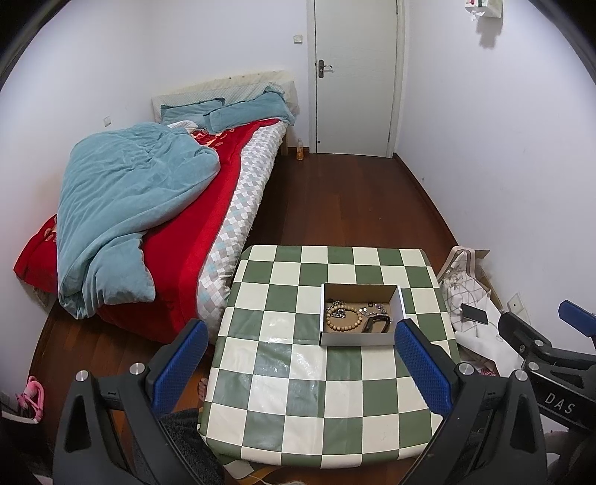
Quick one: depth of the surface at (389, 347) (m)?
0.444 metres
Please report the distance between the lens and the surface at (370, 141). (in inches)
83.7 inches
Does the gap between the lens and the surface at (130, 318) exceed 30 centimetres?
yes
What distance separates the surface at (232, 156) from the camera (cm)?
106.5 centimetres
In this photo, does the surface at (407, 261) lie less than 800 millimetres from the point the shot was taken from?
yes
